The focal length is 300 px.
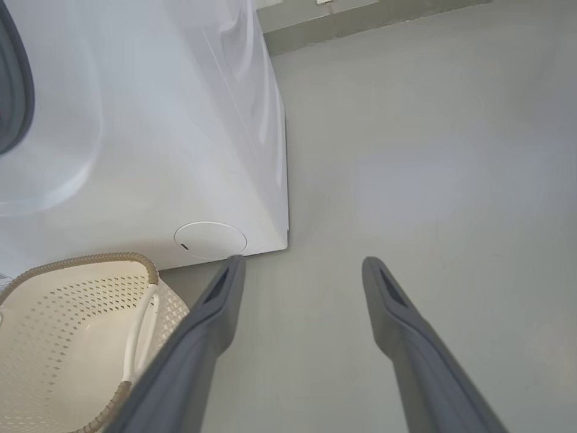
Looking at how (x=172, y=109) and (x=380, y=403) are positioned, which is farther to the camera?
(x=380, y=403)

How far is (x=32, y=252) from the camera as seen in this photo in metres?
0.463

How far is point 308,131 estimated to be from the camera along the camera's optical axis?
2.229ft

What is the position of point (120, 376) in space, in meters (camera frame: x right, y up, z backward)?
(-0.261, -0.248, -0.454)

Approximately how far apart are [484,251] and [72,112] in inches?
21.34

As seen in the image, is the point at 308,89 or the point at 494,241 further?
the point at 308,89

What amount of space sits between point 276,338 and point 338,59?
30.02 inches

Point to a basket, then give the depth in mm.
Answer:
(79,263), 430 mm

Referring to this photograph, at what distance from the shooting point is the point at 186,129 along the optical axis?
0.970ft

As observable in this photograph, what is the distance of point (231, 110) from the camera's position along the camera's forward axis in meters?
0.315

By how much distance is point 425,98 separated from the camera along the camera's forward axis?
643 millimetres

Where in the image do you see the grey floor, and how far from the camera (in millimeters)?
(450,150), 544 millimeters

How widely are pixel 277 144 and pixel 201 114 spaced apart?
0.885ft

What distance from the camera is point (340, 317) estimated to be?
16.59 inches

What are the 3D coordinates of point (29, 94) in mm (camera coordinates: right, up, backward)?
(-249, 117, -277)

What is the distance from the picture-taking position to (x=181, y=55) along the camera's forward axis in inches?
9.42

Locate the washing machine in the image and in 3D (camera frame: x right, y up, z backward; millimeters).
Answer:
(150, 121), at (-134, 92, -286)

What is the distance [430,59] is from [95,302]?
90.5cm

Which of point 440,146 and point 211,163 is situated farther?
point 440,146

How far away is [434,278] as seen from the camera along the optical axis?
0.419 meters
